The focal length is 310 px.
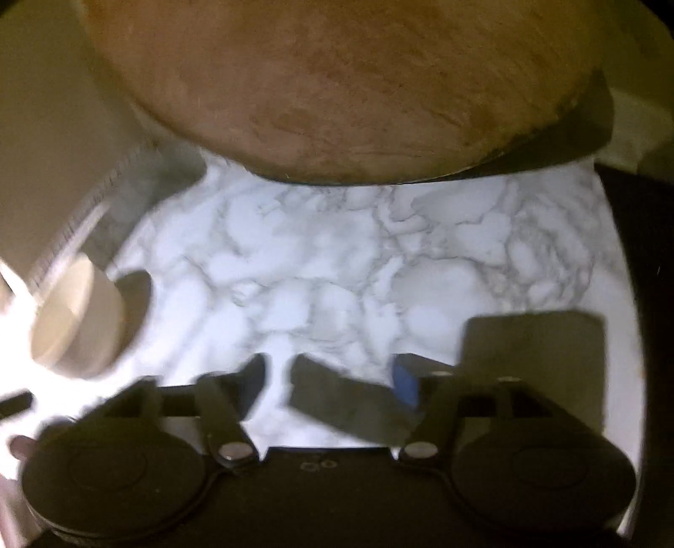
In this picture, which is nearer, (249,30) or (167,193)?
(249,30)

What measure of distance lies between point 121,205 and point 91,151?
0.077 m

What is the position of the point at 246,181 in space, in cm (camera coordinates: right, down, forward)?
(-8.7, -10.8, 30.2)

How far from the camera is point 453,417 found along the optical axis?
0.069 m

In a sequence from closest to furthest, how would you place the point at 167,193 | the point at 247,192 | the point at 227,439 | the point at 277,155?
the point at 227,439
the point at 277,155
the point at 247,192
the point at 167,193

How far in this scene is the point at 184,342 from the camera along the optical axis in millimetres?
209

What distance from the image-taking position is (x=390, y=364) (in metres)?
0.167

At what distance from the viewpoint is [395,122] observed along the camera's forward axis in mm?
194

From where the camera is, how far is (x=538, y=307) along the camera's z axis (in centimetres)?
16.1

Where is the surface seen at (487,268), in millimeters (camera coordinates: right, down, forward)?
(100, -12, 184)

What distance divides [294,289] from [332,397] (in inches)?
3.12

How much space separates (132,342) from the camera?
0.222 metres

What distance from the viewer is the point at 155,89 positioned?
0.596ft

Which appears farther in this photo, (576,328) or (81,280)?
(81,280)

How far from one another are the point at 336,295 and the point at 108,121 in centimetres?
33.2

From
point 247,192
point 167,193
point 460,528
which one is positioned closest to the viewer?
point 460,528

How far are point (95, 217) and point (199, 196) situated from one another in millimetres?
124

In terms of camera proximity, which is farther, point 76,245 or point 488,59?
point 76,245

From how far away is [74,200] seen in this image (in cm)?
24.5

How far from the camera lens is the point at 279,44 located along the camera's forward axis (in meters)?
0.151

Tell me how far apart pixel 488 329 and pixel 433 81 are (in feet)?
0.511

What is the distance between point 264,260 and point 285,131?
0.100 meters

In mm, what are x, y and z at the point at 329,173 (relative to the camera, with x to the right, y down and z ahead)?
(-1, -93, 247)
